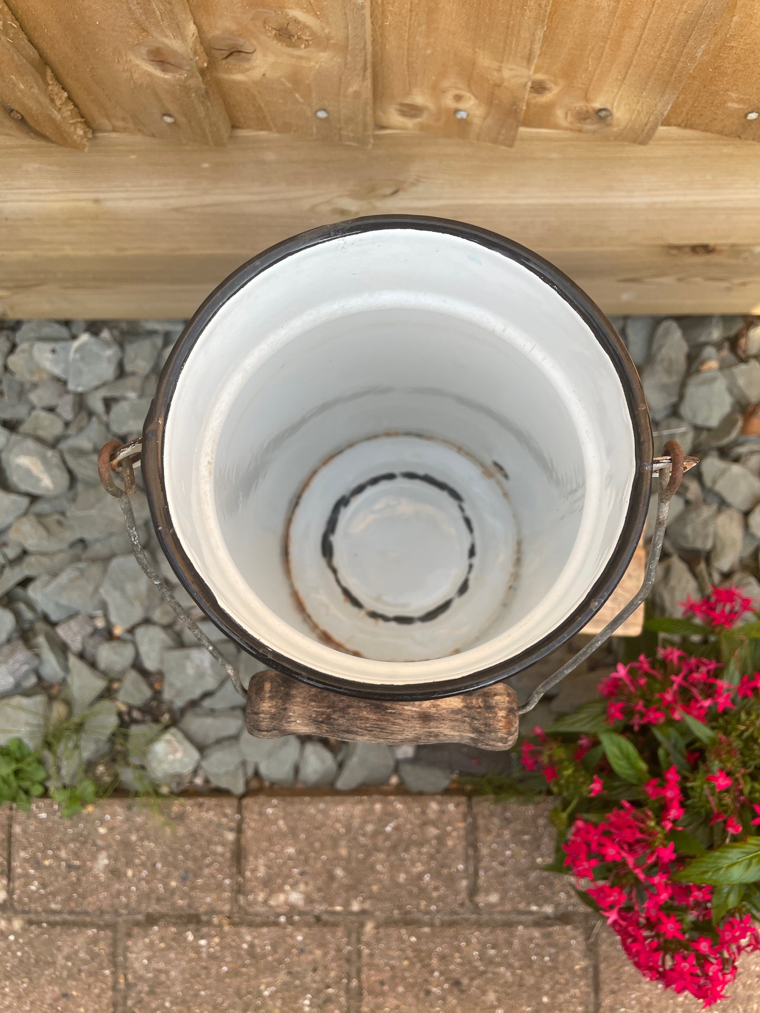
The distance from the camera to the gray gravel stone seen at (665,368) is 26.7 in.
